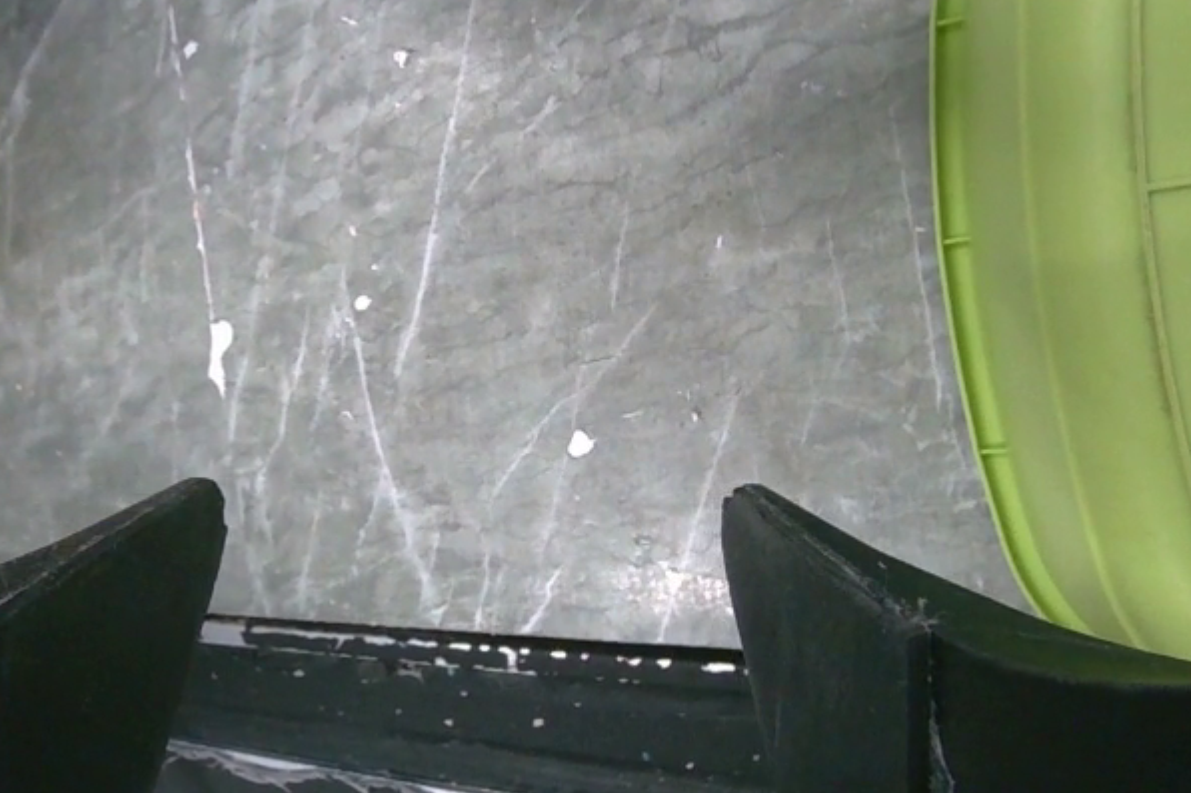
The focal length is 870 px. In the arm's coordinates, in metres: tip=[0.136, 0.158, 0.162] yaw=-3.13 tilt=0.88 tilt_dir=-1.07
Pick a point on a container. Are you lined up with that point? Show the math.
Container: at (1134, 48)
Going straight down, the gripper lands at: (725, 398)
Gap right in the picture ≈ 0.097 m
Gap up in the picture ≈ 0.081 m
Picture right, in the arm's axes = (cos(yaw), sin(yaw)) = (cos(-3.13), sin(-3.13)) = (-1.000, -0.012)
Picture up, in the arm's axes = (-sin(yaw), cos(yaw)) = (0.012, -1.000)
Move = gap right × picture right + gap up × picture up = 0.097 × (-1.000, -0.012) + 0.081 × (0.012, -1.000) = (-0.096, -0.082) m
Goal = tip + move = (0.136, 0.158) + (-0.096, -0.082) = (0.040, 0.076) m
Distance to move = √((-0.096)² + (-0.082)²) = 0.126 m
Lined up (within 0.02 m)? 0.126 ≥ 0.02, so no
